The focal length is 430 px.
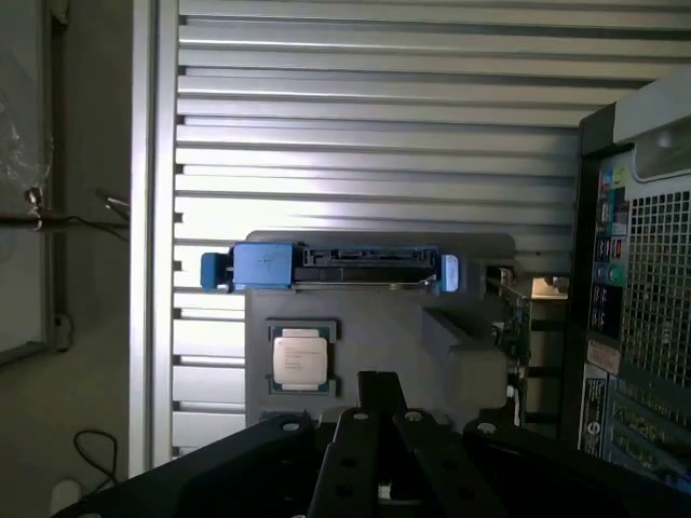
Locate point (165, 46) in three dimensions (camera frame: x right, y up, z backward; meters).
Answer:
(-0.149, 0.181, -0.351)

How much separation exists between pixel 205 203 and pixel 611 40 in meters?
0.35

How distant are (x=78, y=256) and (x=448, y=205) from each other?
1.22 m

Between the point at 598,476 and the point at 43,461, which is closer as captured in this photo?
the point at 598,476

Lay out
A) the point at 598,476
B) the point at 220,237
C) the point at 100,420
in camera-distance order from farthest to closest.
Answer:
1. the point at 100,420
2. the point at 220,237
3. the point at 598,476

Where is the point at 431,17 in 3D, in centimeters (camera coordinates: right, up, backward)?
(7.0, 20.0, -34.1)

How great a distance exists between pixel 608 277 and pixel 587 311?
0.03 metres

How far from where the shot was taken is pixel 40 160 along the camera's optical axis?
1093mm

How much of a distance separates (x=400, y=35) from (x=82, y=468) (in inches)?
57.52

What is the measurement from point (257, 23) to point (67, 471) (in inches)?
56.42

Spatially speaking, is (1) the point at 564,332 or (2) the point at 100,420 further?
(2) the point at 100,420

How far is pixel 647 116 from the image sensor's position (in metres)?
0.26

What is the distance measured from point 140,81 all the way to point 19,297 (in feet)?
3.39

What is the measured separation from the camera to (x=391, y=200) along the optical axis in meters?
0.35

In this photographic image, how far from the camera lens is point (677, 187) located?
246 mm

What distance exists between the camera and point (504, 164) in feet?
1.13

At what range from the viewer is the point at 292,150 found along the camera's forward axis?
349 millimetres

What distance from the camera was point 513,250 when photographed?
1.133ft

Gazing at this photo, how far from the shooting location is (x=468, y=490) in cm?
7.6

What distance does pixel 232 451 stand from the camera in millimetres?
90

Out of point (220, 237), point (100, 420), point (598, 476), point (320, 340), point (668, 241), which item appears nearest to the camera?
point (598, 476)

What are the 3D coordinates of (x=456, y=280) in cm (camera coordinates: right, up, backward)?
(4.8, -0.7, -18.4)

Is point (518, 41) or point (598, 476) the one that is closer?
point (598, 476)
